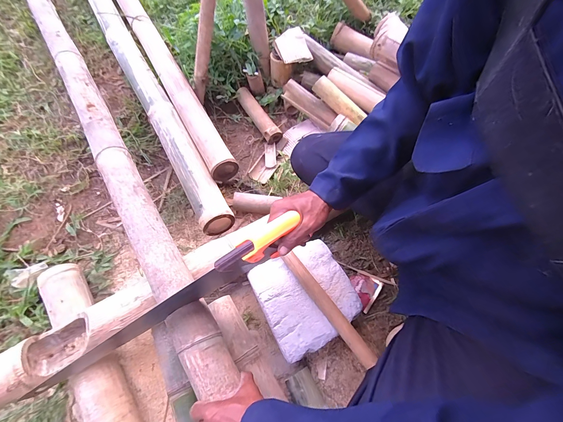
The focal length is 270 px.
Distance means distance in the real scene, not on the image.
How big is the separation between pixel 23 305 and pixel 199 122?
0.635 metres

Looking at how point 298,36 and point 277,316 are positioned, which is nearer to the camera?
point 277,316

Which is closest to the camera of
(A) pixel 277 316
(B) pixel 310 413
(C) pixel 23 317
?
(B) pixel 310 413

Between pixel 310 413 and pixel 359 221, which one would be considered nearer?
pixel 310 413

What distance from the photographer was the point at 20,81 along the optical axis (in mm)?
970

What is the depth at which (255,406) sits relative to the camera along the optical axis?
377 millimetres

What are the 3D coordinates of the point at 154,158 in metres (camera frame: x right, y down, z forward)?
(-0.407, -0.169, 0.865)

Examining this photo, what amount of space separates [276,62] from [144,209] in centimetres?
61.7

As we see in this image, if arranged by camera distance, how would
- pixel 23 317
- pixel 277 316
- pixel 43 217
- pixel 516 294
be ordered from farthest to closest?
pixel 43 217, pixel 23 317, pixel 277 316, pixel 516 294

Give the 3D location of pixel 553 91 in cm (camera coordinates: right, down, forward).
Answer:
(17.0, -7.5, 16.9)

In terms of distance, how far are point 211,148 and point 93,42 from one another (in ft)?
2.443

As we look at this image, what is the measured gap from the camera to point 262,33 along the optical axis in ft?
2.690

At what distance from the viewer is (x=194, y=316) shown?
18.11 inches

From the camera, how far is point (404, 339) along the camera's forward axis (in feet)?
1.348

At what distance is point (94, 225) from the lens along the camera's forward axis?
2.558 feet

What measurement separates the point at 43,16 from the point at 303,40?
2.890 feet

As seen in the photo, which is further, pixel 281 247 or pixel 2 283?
pixel 2 283

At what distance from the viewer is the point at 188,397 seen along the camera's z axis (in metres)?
0.521

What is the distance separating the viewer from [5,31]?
43.41 inches

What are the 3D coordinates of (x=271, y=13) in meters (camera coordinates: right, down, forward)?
(-0.032, -0.630, 0.862)

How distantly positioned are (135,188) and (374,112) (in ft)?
1.633

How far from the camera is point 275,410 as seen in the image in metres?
0.370

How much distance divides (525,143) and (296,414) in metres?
0.392
